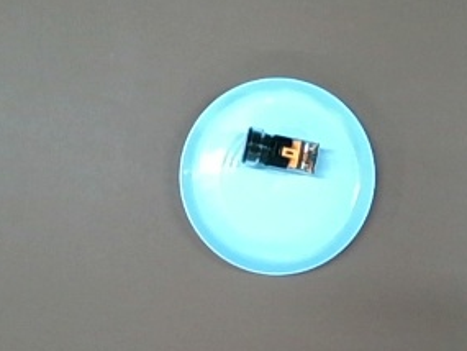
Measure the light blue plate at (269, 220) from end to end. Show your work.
Physical size ≈ 18.7 cm
Opposite edges: (277, 77), (277, 274)
Size in the image = 274 - 77 = 197 px
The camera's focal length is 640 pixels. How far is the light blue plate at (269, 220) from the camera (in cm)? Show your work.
Depth = focal length · physical size / size in the image = 640 · 18.7 / 197 = 60.8 cm
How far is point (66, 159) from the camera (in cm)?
61.7
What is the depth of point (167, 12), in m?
0.608
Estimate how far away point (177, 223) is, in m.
0.623
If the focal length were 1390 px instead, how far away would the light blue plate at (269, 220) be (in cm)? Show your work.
Depth = focal length · physical size / size in the image = 1390 · 18.7 / 197 = 131.9 cm
